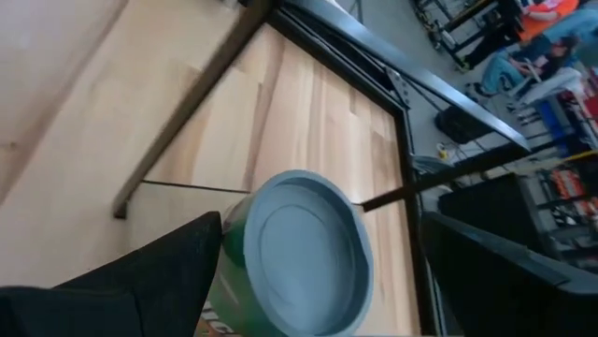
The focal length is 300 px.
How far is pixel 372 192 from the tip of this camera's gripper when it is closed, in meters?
0.29

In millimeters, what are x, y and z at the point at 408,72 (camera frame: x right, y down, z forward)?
(43, -37, 116)

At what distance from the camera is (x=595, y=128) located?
10.316ft

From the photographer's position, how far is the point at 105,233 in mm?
186

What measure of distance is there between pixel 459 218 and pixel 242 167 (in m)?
2.51

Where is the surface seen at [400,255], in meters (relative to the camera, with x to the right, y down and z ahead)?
(0.129, 0.105, 0.376)

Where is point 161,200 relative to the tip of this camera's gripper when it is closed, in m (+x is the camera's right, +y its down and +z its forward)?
(-0.087, -0.002, 0.061)

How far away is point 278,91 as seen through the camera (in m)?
0.34

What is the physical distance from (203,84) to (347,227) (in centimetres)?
8.1

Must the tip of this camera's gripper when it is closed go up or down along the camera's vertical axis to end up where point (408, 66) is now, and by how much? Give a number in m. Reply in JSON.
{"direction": "up", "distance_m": 0.059}

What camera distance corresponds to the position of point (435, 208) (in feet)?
8.22

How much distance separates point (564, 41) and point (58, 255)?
16.866ft

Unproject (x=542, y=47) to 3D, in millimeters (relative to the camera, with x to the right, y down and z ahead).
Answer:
(3133, -1570, 3825)

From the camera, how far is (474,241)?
79 mm

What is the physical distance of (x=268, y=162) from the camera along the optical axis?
29.5 cm

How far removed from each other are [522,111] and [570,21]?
1111 millimetres

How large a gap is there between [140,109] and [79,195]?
0.258 ft

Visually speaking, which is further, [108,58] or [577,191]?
[577,191]

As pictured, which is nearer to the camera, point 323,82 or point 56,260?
point 56,260

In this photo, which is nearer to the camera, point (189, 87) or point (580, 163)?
point (189, 87)

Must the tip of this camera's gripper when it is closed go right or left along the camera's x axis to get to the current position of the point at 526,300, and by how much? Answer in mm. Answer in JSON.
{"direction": "right", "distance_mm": 38}

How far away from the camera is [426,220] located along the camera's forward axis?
0.10 metres

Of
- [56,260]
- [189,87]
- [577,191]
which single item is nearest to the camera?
[56,260]

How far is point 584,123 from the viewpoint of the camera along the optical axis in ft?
10.98

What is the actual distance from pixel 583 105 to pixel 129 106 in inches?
191.30

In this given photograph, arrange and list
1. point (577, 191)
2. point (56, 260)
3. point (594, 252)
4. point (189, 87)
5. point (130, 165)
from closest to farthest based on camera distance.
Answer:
point (56, 260) → point (130, 165) → point (189, 87) → point (594, 252) → point (577, 191)

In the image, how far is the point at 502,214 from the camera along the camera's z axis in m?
2.15
